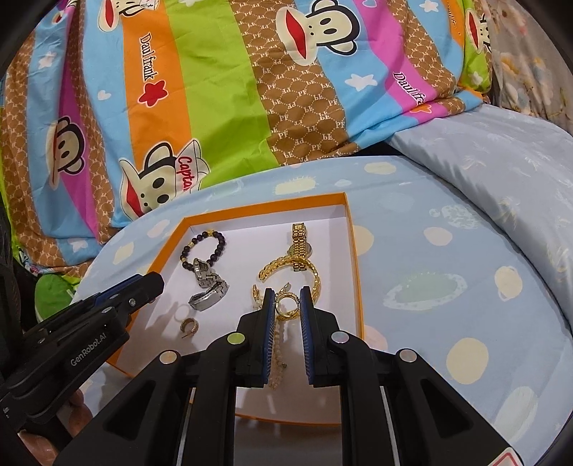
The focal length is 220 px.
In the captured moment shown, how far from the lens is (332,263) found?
7.72 inches

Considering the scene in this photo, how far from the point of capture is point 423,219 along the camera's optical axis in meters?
0.208

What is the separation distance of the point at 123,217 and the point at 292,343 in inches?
18.18

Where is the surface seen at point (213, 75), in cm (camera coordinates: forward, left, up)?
(34.3, 15.3, 34.1)

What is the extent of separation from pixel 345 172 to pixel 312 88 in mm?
197

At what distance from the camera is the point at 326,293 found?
0.573 feet

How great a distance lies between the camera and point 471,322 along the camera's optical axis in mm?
115

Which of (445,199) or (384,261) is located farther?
(445,199)

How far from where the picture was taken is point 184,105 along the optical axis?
350mm

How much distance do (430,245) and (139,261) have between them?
371 millimetres

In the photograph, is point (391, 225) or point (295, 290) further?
point (391, 225)

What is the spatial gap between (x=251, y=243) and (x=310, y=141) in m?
0.236

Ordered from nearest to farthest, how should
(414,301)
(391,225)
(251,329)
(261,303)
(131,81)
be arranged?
(251,329), (414,301), (261,303), (391,225), (131,81)

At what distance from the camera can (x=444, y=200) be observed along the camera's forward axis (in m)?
0.221

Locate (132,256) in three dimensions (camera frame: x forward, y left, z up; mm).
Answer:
(291, 248, -24)

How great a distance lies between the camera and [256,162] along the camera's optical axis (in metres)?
0.367

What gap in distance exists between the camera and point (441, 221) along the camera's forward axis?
0.198 m

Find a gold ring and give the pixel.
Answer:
(286, 304)
